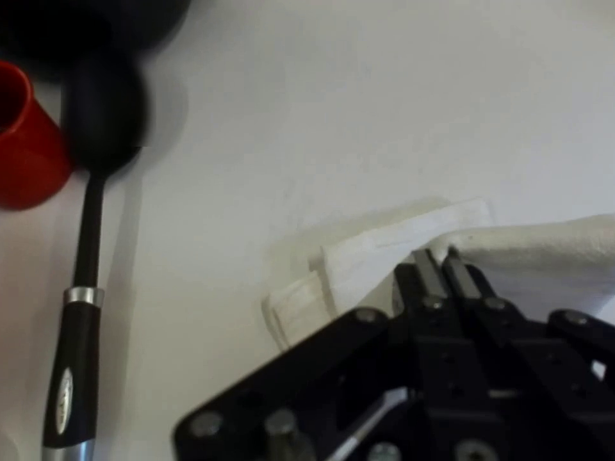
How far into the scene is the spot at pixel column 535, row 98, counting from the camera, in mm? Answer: About 432 millimetres.
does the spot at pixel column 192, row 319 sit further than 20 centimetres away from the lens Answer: Yep.
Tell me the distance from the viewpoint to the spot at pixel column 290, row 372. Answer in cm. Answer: About 10.1 centimetres.
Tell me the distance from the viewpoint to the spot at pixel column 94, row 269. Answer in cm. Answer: About 34.2 centimetres.
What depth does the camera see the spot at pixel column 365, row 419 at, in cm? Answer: About 11.8 centimetres.
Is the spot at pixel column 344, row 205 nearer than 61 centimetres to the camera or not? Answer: Yep.
